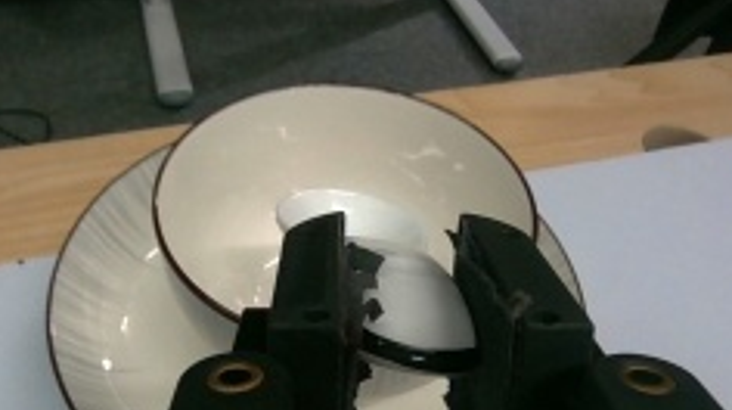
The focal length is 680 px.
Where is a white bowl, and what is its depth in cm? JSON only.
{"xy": [336, 138], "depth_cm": 24.2}
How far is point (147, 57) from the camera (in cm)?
145.0
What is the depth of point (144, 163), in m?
0.263
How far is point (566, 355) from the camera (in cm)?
7.7
